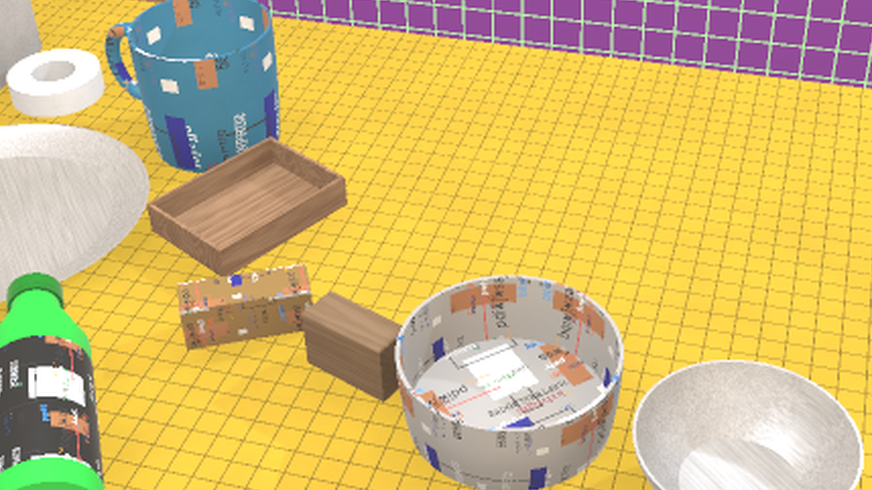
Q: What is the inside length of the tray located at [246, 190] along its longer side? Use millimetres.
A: 96mm.
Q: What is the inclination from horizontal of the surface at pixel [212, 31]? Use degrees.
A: 88 deg.
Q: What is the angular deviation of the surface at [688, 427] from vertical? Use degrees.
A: 45 deg.
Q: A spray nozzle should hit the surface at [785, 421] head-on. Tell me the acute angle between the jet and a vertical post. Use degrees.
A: 48 deg.
